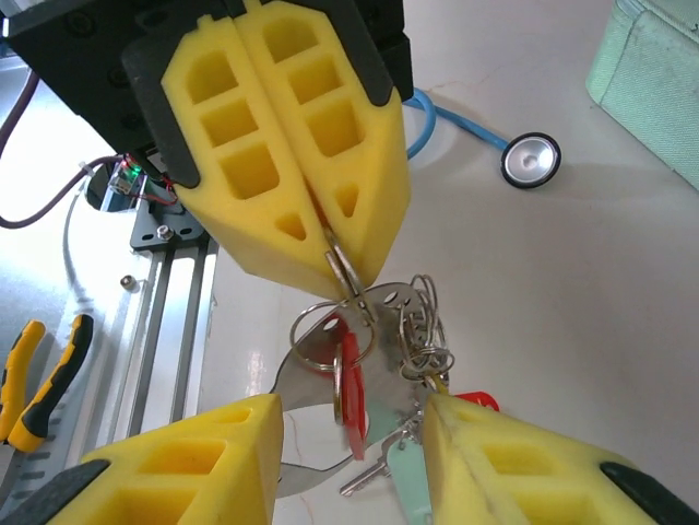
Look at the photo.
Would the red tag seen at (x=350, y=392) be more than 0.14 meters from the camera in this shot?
nope

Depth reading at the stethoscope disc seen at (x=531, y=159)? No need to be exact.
roughly 0.34 meters

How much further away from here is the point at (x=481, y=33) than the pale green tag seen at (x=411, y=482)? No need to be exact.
roughly 0.24 meters

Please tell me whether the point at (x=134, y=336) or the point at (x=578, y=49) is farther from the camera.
the point at (x=578, y=49)

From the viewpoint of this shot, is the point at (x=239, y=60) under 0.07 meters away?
nope

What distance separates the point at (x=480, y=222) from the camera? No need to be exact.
roughly 0.34 meters

